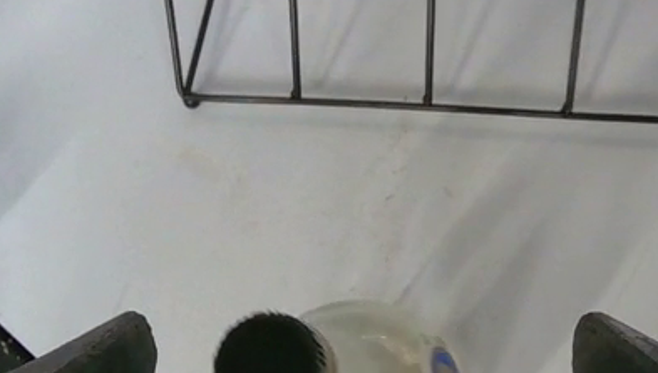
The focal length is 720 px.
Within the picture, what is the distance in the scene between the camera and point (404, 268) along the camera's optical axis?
440mm

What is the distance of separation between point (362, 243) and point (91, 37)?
0.267 meters

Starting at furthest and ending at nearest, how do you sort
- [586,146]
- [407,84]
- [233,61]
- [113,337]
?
1. [233,61]
2. [407,84]
3. [586,146]
4. [113,337]

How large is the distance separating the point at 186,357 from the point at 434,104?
0.742ft

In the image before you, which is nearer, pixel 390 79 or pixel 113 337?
pixel 113 337

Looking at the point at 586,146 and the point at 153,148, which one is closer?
the point at 586,146

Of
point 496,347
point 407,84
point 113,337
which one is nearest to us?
point 113,337

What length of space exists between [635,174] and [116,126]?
0.350m

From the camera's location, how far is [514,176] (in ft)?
1.465

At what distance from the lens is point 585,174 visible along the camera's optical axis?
0.437 m

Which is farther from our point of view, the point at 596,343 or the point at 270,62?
the point at 270,62

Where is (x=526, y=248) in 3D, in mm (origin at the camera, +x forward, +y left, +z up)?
(429, -119, -38)

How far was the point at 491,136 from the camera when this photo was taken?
460mm

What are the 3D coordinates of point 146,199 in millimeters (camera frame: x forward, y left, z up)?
(495, 123, -10)

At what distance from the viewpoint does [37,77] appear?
552 mm

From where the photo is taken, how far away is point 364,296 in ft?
1.439

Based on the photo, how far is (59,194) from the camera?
511 mm

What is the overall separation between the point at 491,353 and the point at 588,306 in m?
0.063

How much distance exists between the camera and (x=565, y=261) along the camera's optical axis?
420 mm

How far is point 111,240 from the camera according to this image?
0.490 meters

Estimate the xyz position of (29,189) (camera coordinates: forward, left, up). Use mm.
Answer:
(518, 210, -3)

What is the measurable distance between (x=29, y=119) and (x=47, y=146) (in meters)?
0.029
